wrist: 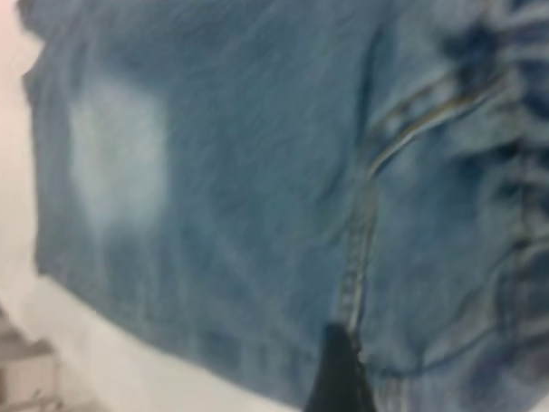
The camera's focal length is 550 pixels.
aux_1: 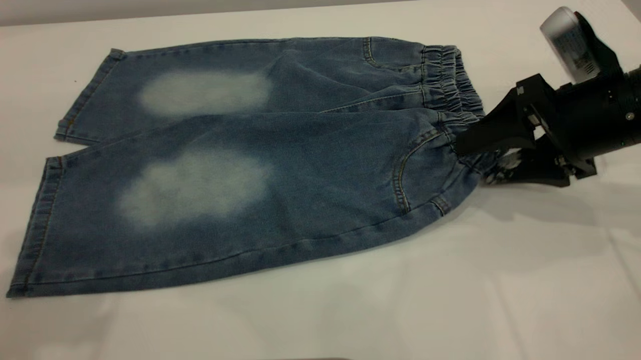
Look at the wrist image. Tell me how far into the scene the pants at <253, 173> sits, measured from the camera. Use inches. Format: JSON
{"value_in": 9.1}
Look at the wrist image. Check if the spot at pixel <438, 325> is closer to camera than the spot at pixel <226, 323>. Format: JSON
{"value": true}
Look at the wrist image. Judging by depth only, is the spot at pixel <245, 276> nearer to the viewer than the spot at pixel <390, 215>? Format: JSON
{"value": false}
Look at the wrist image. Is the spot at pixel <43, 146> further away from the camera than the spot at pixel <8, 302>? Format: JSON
{"value": false}
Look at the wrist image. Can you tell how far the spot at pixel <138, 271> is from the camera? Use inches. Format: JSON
{"value_in": 12.6}
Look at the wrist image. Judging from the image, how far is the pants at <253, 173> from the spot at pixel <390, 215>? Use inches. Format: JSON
{"value_in": 3.1}
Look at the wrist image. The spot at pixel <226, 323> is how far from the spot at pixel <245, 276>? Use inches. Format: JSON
{"value_in": 1.1}
